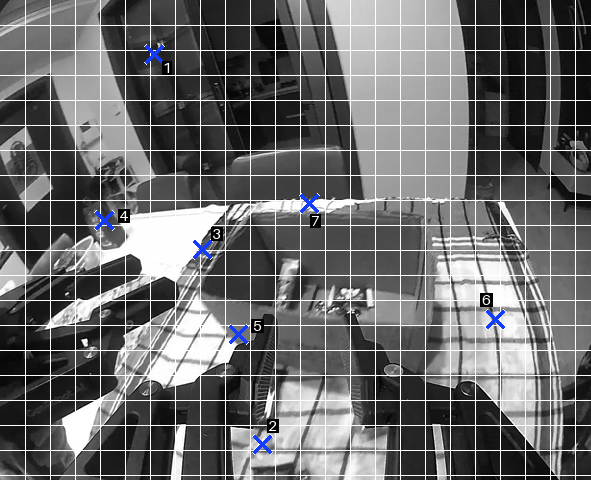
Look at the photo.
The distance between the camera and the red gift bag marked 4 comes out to 29.2 in.
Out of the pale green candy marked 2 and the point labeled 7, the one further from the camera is the point labeled 7.
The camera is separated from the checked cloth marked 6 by 11.0 in.
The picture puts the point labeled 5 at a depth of 11.5 in.
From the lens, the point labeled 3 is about 24.1 in away.
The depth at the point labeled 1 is 50.0 in.
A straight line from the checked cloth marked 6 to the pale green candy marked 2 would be 14.0 in long.
